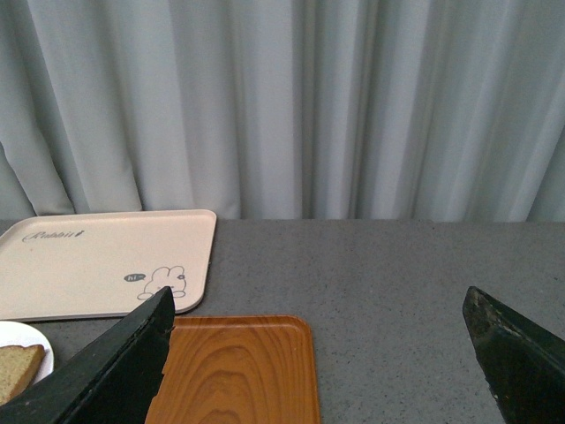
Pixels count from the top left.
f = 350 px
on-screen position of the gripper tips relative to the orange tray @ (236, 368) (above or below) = above
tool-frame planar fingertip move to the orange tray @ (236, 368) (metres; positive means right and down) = -0.062, 0.279
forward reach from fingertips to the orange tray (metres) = 0.181
